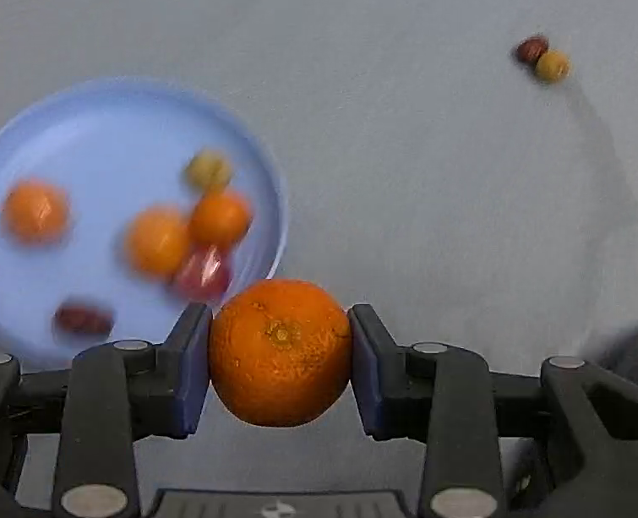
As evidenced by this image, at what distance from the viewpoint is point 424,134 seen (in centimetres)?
42.9

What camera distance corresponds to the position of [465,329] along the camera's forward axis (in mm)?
359

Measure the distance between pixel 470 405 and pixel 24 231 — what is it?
1.010ft

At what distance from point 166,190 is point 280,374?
0.272 metres

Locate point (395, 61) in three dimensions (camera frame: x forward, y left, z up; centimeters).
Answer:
(46.1, -6.0, 14.9)

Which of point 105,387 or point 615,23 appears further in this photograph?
point 615,23

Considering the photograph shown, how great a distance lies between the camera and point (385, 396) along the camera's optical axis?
100 millimetres

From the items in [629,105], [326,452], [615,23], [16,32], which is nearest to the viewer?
[326,452]

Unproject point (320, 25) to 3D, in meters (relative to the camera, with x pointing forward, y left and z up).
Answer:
(0.469, -0.002, 0.182)

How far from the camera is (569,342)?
0.361 m

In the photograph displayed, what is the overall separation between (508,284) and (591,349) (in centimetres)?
6.8

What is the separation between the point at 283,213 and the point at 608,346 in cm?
21.7

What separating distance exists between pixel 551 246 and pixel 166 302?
0.244 meters

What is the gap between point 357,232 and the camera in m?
0.383

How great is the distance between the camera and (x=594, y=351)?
35.9 cm

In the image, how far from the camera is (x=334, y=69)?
1.471 feet

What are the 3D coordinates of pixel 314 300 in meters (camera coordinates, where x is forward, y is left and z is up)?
(0.134, 0.001, -0.009)

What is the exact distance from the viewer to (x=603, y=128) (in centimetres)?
45.1

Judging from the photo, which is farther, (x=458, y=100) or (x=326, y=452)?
(x=458, y=100)

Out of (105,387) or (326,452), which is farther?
(326,452)

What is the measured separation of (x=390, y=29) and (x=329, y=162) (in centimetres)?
14.7

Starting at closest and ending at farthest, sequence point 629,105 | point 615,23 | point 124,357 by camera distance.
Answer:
point 124,357
point 629,105
point 615,23

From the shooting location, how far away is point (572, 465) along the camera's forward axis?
75 mm
